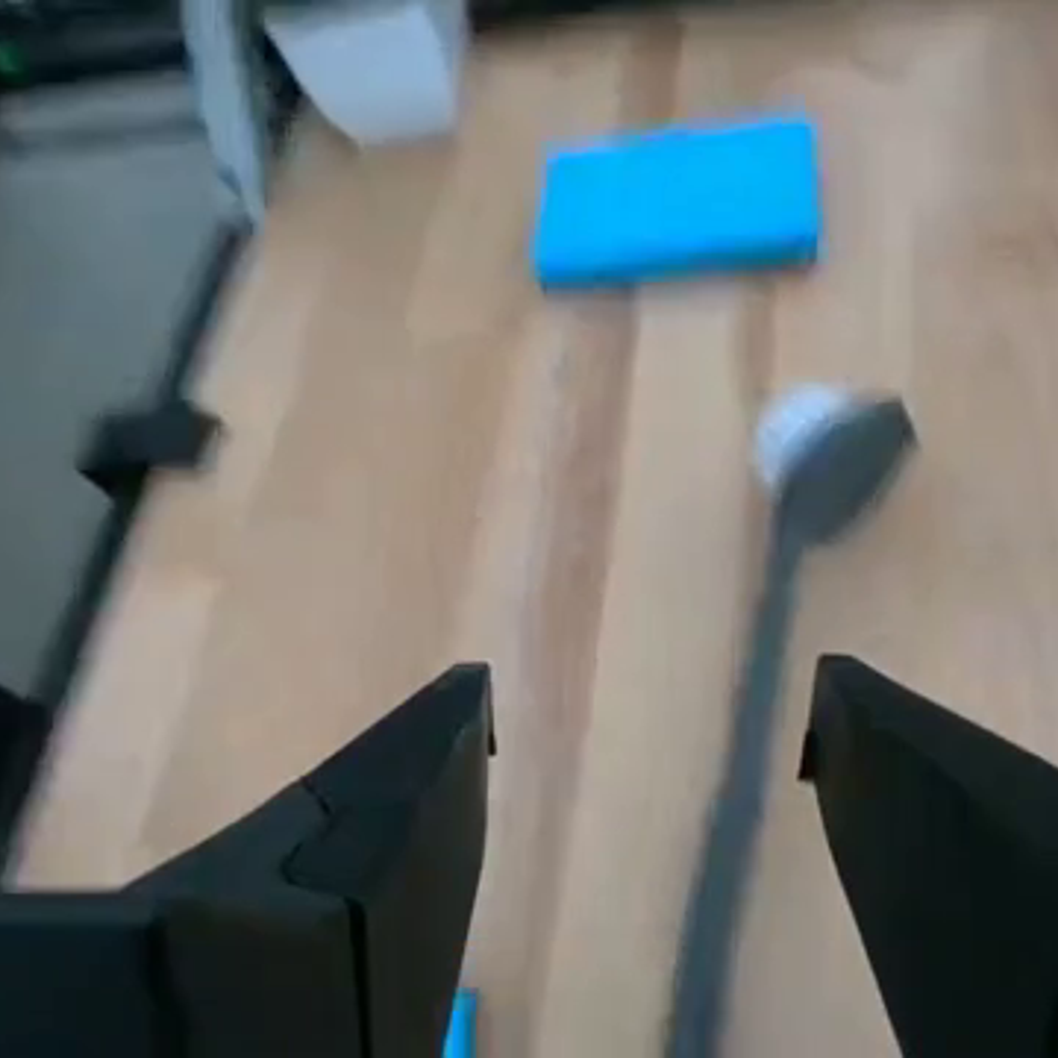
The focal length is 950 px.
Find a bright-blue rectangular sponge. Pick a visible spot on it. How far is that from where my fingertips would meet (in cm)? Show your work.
Where the fingertips would meet: at (642, 695), depth ≈ 10.9 cm
Bright-blue rectangular sponge: at (674, 201), depth ≈ 34.8 cm
Ahead = object depth - fingertip depth = 34.8 - 10.9 = 23.9 cm
Right of the fingertips ≈ 3.5 cm
Down from the fingertips ≈ -14.1 cm
Total distance = √(ahead² + right² + down²) = √(23.9² + 3.5² + (-14.1)²) = 28.0 cm
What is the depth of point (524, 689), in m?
0.292
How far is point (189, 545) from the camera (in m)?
0.351
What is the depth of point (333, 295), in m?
0.395
